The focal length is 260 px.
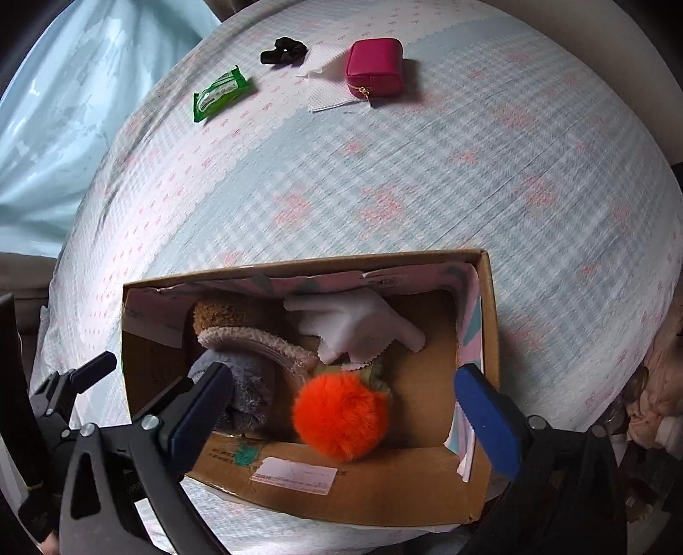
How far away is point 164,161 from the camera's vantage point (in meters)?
0.34

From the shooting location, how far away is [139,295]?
8.26 inches

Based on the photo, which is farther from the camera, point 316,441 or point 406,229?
point 406,229

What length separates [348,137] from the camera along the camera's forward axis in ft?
0.84

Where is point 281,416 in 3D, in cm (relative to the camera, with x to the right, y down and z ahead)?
(-6.1, 12.4, 23.4)

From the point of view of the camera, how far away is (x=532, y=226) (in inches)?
7.59

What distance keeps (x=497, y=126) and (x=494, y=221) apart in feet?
0.40

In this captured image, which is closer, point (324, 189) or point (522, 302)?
point (522, 302)

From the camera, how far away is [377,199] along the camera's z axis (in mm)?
240

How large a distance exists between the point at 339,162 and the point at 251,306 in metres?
0.17

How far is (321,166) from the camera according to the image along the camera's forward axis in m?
0.26

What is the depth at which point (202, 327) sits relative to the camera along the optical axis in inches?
8.01

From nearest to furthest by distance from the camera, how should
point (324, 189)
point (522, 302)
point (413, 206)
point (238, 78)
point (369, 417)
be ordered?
point (369, 417), point (522, 302), point (413, 206), point (324, 189), point (238, 78)

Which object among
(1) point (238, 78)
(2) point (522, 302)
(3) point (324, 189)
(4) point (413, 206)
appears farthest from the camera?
(1) point (238, 78)

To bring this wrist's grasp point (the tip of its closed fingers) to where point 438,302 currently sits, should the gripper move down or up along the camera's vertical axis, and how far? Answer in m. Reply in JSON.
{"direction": "up", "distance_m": 0.028}

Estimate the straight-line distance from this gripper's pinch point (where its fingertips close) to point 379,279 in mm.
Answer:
56

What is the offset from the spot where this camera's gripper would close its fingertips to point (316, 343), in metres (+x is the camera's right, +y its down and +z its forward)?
(-0.025, 0.011, 0.104)

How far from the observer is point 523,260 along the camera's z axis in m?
0.19

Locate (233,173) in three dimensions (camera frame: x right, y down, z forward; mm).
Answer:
(-142, -154, 294)

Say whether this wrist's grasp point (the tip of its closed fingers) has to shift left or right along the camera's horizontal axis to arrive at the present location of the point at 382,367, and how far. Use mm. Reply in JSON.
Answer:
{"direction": "right", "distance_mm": 32}

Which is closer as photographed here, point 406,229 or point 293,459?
point 293,459

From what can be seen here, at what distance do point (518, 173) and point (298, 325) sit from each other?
26.7 centimetres

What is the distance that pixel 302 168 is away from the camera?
0.878 ft

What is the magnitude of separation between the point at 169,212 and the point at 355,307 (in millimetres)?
335

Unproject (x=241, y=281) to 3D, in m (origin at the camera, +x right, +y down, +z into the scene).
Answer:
(-0.070, -0.007, 0.172)

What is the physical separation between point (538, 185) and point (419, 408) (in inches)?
9.63

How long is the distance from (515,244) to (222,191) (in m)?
0.34
